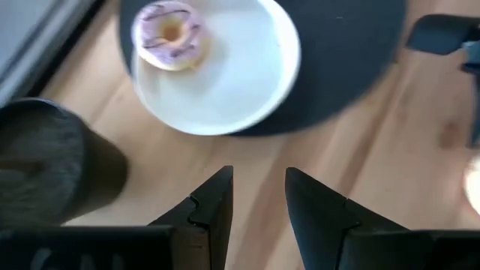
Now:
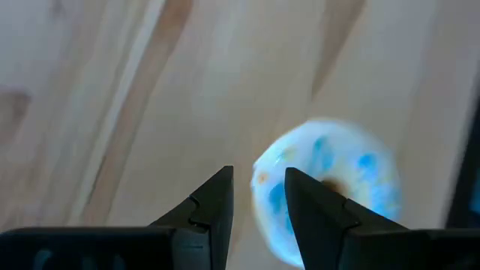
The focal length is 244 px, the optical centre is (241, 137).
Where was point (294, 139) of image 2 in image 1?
out of view
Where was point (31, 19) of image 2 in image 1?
out of view
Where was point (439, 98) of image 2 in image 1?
out of view
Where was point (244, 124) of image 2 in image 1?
out of view
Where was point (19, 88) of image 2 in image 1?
out of view
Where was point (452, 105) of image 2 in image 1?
out of view
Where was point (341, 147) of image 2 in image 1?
out of view
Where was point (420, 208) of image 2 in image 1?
out of view
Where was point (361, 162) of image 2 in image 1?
out of view
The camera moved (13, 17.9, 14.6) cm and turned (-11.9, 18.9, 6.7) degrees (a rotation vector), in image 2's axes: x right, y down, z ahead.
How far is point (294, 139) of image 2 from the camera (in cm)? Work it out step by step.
Same point in image 1: out of view, so can't triangulate
Estimated depth ~ 12.8 cm
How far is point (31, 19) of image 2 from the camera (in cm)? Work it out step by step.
Same point in image 1: out of view, so can't triangulate
Estimated depth ~ 12.9 cm
